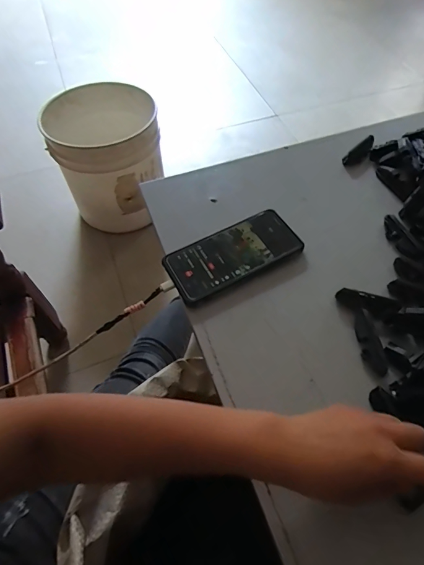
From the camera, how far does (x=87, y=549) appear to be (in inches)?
15.52

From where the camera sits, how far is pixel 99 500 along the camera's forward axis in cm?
42.4

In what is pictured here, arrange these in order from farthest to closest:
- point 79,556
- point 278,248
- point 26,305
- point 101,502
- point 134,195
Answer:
point 134,195
point 26,305
point 278,248
point 101,502
point 79,556

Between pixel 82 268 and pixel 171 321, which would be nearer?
pixel 171 321

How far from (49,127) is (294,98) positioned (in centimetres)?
121.7

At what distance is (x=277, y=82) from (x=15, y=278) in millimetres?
1629

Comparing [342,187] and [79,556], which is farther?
[342,187]

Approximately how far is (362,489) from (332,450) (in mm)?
36

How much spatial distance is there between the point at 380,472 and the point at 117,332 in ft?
2.993

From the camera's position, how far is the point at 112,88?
1.151m

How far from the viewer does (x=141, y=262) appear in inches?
51.00

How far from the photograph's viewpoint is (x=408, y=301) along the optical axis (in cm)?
44.0

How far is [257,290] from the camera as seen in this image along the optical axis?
0.463m

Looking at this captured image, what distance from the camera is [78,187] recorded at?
1.138m

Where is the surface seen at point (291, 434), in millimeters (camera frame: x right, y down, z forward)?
(64, 119, 310)

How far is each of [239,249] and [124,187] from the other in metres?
0.721

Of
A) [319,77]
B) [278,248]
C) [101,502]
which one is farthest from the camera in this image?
[319,77]

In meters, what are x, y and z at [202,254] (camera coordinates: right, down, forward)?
(-0.011, -0.038, 0.486)

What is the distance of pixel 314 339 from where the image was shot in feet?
1.408

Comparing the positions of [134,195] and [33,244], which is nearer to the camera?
[134,195]

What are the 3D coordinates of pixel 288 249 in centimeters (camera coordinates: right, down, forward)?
(10.0, -4.4, 48.7)

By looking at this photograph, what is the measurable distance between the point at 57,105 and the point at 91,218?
1.131 ft

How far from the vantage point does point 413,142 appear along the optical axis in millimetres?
582
